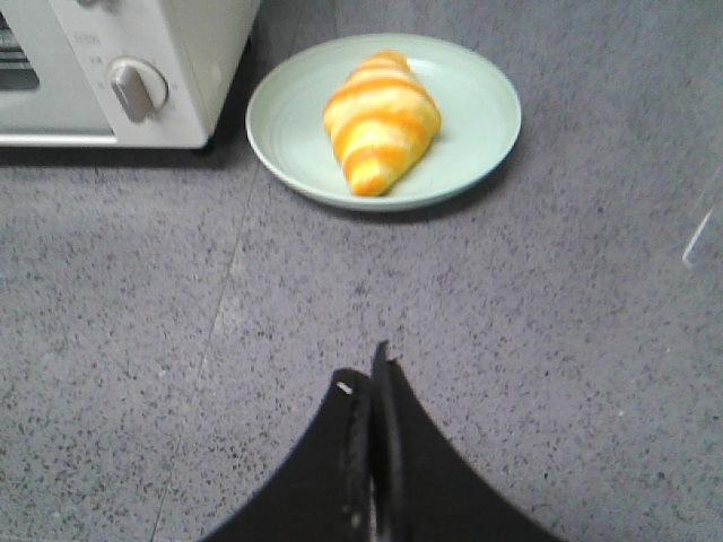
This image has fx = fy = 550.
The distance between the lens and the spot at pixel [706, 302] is 0.320 m.
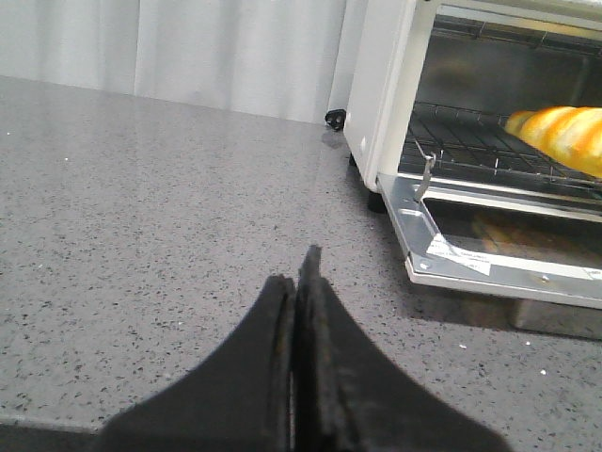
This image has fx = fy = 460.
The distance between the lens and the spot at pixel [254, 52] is 0.726 m.
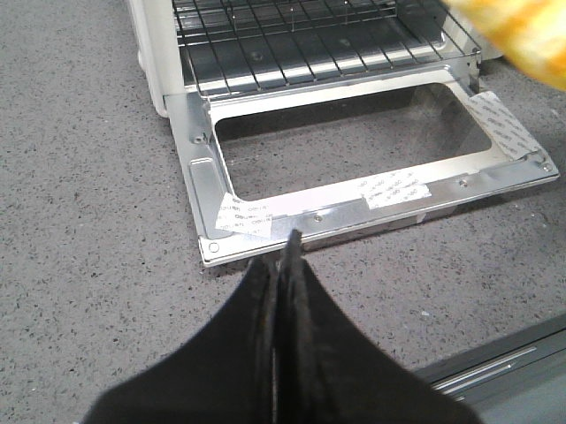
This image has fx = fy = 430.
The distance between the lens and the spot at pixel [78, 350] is 0.272 m.
